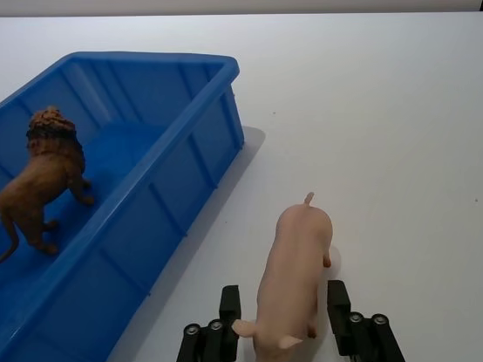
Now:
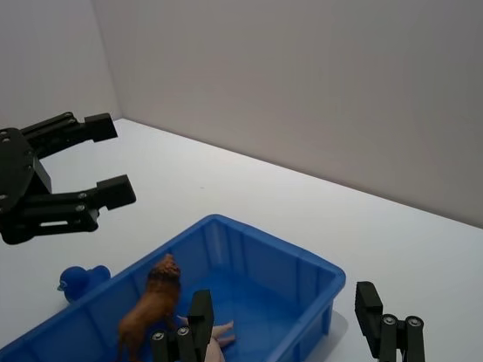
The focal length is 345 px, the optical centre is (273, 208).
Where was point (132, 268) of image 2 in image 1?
out of view
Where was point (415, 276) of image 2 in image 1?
[333, 70]
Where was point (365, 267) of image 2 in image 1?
[278, 78]
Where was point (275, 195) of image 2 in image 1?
[165, 43]
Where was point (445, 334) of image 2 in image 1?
[371, 110]
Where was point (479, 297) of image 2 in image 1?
[403, 69]
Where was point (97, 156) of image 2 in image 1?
out of view
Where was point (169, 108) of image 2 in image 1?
out of view
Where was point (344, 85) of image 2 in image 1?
out of view
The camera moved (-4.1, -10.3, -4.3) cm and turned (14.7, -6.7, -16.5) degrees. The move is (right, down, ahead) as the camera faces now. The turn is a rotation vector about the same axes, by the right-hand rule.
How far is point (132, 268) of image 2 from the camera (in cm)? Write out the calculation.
Same point in image 1: out of view, so can't triangulate
Depth by eye ≈ 33.4 cm
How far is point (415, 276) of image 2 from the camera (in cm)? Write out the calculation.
Same point in image 1: (333, 70)
Lens distortion: small
Corrected for the turn = (333, 70) rotated by (-14.7, 6.7, 16.5) degrees = (394, 188)
Shift in y = 188 − 276 = -88 px
Pixels from centre = 188 − 208 = -20 px
Depth = (focal length × move down − pixels from centre × move ahead) / shift = (345 × (-10.3) − (-20) × (-4.3)) / (-88) = (-3553.5 − 86) / (-88) = -3639.5 / (-88) = 41.4 cm
